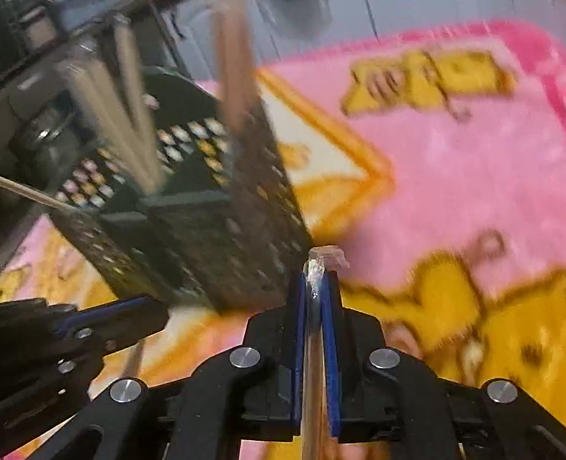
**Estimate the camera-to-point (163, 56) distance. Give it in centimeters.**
151.9

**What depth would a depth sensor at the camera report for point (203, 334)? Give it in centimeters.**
26.9

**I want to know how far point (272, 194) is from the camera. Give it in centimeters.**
23.1

